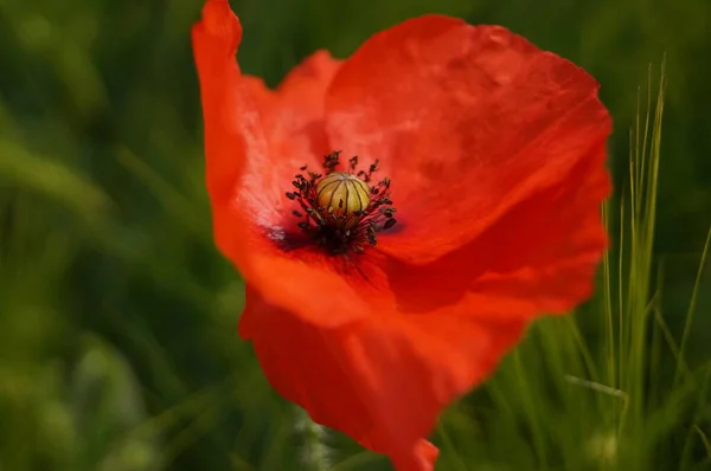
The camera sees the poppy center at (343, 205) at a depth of 19.2 centimeters.
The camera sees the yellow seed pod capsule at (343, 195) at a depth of 19.1 centimeters.
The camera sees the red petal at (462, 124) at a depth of 19.8 centimeters.
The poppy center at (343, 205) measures 1.6 centimeters across.
